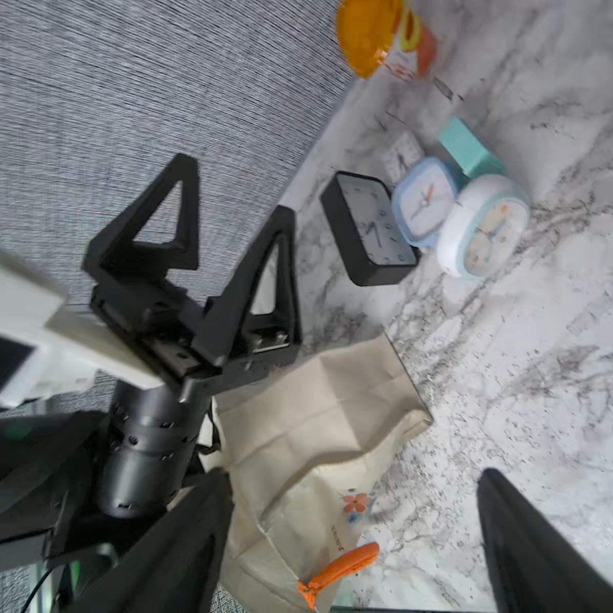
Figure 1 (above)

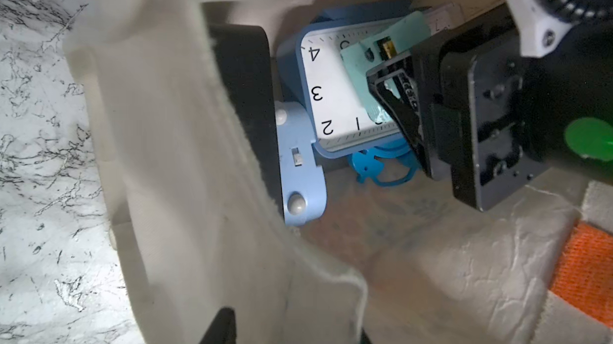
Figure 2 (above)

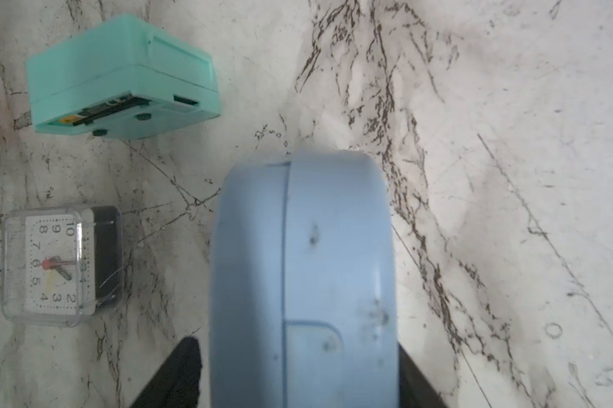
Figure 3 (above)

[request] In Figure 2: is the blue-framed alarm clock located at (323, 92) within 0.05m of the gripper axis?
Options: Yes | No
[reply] Yes
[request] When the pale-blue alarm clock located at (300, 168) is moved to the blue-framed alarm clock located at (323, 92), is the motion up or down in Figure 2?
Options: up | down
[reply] up
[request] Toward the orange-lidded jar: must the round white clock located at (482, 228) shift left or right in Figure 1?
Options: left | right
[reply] left
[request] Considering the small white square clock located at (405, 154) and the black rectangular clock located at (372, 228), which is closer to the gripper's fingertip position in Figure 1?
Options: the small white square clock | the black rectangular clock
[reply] the black rectangular clock
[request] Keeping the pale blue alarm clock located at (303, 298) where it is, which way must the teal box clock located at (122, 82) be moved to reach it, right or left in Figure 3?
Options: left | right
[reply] right
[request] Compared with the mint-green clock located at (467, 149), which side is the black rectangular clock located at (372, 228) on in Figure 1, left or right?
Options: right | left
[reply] left
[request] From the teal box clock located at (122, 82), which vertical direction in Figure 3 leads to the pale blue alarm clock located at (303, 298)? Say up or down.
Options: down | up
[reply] down
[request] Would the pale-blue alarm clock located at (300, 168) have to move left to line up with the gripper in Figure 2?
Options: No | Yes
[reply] Yes
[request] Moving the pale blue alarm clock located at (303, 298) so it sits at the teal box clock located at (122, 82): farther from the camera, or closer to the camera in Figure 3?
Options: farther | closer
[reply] farther
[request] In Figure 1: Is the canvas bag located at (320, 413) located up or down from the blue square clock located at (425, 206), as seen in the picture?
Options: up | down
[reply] down
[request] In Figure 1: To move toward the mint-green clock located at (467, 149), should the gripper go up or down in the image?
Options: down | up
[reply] up
